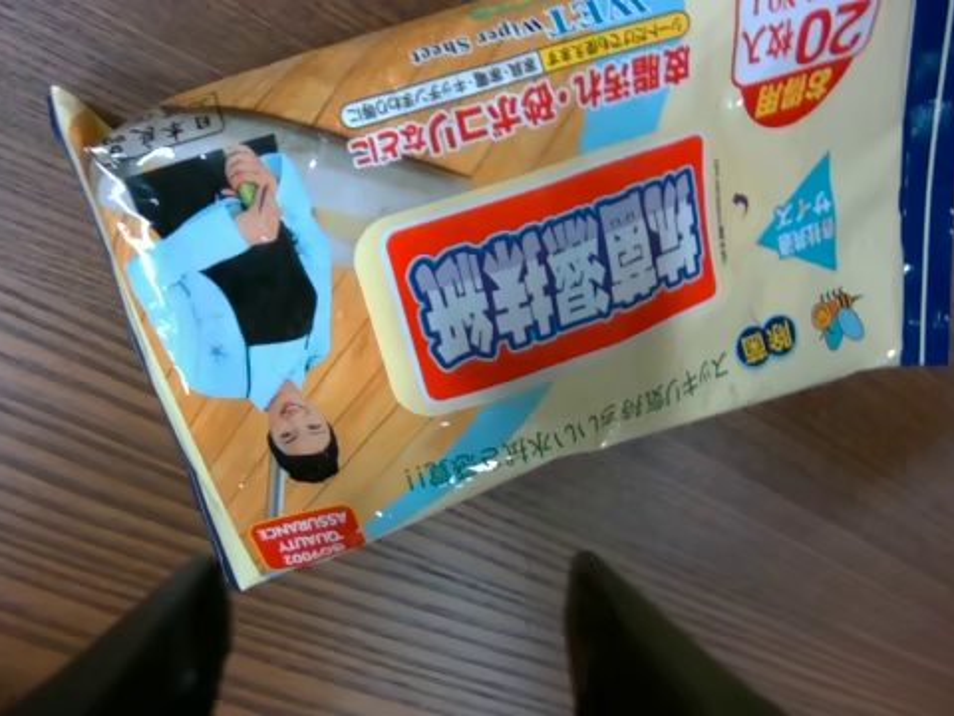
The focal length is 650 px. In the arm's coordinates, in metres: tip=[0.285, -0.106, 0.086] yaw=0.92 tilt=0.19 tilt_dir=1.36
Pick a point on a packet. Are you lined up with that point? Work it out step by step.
Packet: pixel (519, 231)
Where the gripper would land: (348, 402)
Error right in the image ≈ 0.040 m
Error up in the image ≈ 0.039 m
Image right, in the arm's axes = (cos(yaw), sin(yaw)) = (cos(0.92), sin(0.92)) = (0.606, 0.796)
Image up, in the arm's axes = (-sin(yaw), cos(yaw)) = (-0.796, 0.606)
Move = error right · image right + error up · image up = 0.040 · (0.606, 0.796) + 0.039 · (-0.796, 0.606) = (-0.007, 0.055) m
New position = tip + move = (0.285, -0.106) + (-0.007, 0.055) = (0.278, -0.051) m
Distance to move = √((-0.007)² + 0.055²) = 0.055 m
Lined up (within 0.02 m)? 0.055 ≥ 0.02, so no
